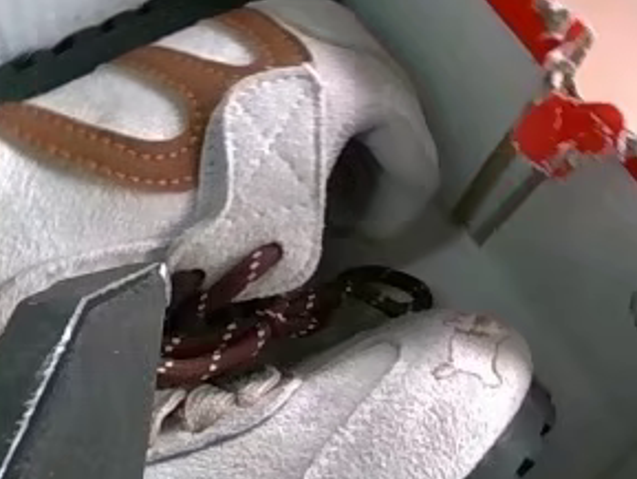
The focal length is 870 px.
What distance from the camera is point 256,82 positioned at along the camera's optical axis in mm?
164

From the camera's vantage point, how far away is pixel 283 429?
154 mm

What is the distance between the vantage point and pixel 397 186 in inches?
7.48

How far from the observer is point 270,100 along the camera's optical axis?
16.4 cm

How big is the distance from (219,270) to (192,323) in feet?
0.036

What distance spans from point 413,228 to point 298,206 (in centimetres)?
5.8

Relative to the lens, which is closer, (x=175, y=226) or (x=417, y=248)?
(x=175, y=226)

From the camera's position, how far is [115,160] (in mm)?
155

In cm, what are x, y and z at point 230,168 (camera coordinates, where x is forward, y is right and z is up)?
(15.9, -1.6, 1.3)

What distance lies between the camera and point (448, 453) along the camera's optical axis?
14.9 cm

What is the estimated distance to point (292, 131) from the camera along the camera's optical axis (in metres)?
0.165

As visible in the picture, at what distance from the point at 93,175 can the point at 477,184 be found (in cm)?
9.3

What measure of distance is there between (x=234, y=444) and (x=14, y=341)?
0.084 m

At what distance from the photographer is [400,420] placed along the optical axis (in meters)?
0.152

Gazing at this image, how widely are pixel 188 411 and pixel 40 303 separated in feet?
0.257

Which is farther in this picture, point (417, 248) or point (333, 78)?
point (417, 248)

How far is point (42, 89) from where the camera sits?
16.6 centimetres

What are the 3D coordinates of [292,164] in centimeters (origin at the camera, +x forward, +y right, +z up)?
(16.4, -0.5, 1.4)

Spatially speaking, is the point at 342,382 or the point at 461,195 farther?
the point at 461,195

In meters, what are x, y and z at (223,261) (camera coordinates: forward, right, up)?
(0.162, -0.017, -0.004)

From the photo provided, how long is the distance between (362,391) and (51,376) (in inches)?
3.72
